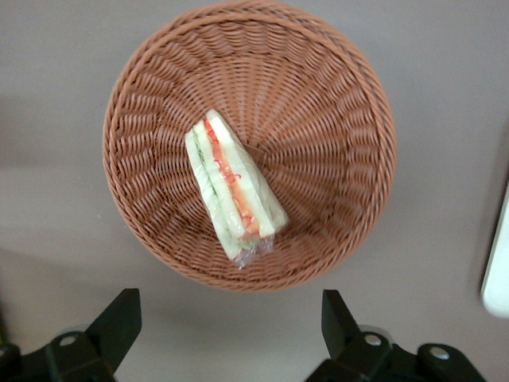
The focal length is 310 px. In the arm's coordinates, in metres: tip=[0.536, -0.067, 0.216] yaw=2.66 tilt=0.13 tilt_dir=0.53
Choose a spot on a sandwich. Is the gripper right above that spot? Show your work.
Sandwich: at (232, 187)
Going straight down, the gripper lands at: (248, 227)
Gap right in the image ≈ -0.016 m
Gap up in the image ≈ 0.027 m
Image right, in the arm's axes = (cos(yaw), sin(yaw)) = (cos(2.66), sin(2.66)) = (-0.886, 0.463)
Image up, in the arm's axes = (-sin(yaw), cos(yaw)) = (-0.463, -0.886)
Move = gap right * image right + gap up * image up = -0.016 * (-0.886, 0.463) + 0.027 * (-0.463, -0.886) = (0.002, -0.031) m
Target = tip + move = (0.536, -0.067) + (0.002, -0.031) = (0.538, -0.098) m
Length of the move = sqrt(0.002^2 + (-0.031)^2) = 0.031 m
Lined up (within 0.02 m)? 0.031 >= 0.02, so no
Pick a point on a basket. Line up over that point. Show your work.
Basket: at (318, 103)
Going straight down, the gripper lands at: (248, 227)
Gap right in the image ≈ 0.067 m
Gap up in the image ≈ 0.099 m
Image right, in the arm's axes = (cos(yaw), sin(yaw)) = (cos(2.66), sin(2.66)) = (-0.886, 0.463)
Image up, in the arm's axes = (-sin(yaw), cos(yaw)) = (-0.463, -0.886)
Move = gap right * image right + gap up * image up = 0.067 * (-0.886, 0.463) + 0.099 * (-0.463, -0.886) = (-0.105, -0.057) m
Target = tip + move = (0.536, -0.067) + (-0.105, -0.057) = (0.431, -0.124) m
Length of the move = sqrt((-0.105)^2 + (-0.057)^2) = 0.119 m
Already lined up (within 0.02 m)? 0.119 >= 0.02, so no
